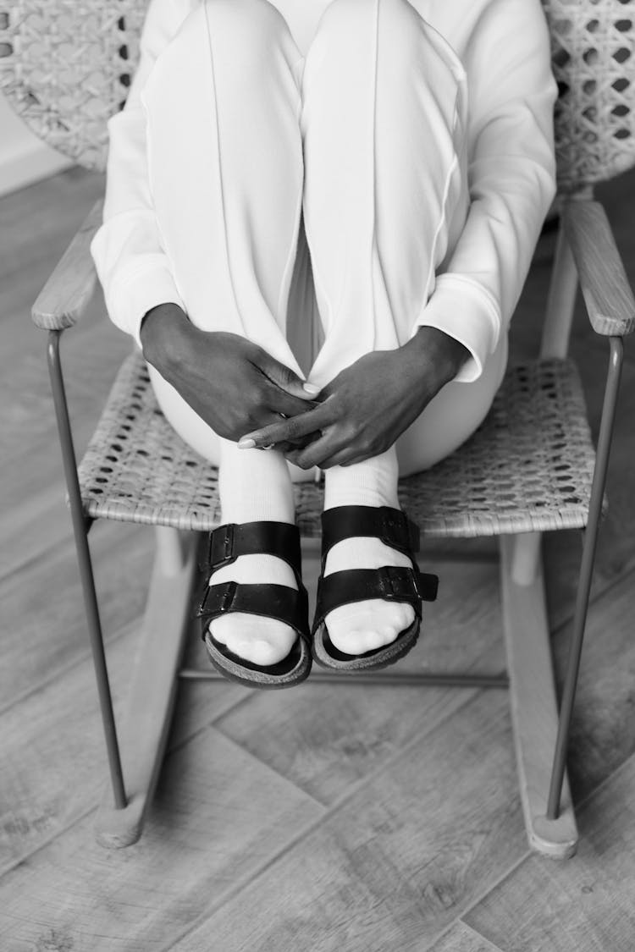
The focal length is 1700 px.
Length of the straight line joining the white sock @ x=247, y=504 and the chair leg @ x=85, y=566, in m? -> I get 0.194 m.
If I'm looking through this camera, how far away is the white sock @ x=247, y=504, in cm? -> Its depth is about 161.9 cm.
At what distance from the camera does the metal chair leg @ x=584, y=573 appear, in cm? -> Depth: 168.1 cm.
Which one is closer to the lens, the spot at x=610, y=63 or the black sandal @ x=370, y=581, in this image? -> The black sandal @ x=370, y=581, by the look of it.
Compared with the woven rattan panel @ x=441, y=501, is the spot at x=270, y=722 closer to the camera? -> No
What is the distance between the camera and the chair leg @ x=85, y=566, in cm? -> Roughly 169.8 cm.
